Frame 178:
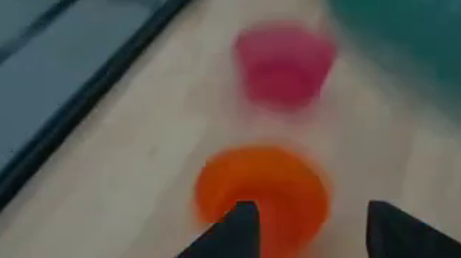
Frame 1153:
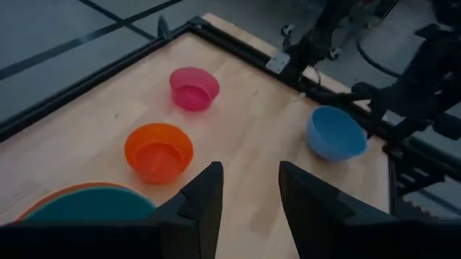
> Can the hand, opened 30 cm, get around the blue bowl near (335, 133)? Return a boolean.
true
